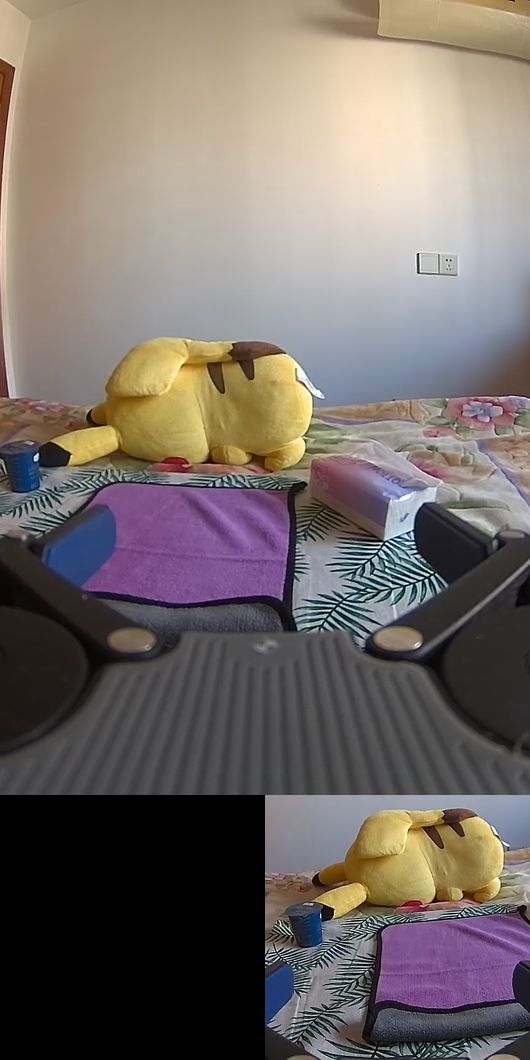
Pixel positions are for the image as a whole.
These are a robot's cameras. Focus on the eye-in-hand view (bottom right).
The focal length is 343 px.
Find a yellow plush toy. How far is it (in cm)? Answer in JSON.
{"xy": [425, 856], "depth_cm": 77.2}
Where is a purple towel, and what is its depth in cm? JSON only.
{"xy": [467, 957], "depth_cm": 49.7}
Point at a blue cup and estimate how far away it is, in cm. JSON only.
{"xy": [306, 923], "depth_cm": 55.7}
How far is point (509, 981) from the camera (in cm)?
42.7
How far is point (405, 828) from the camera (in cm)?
76.5
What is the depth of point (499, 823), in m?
1.76
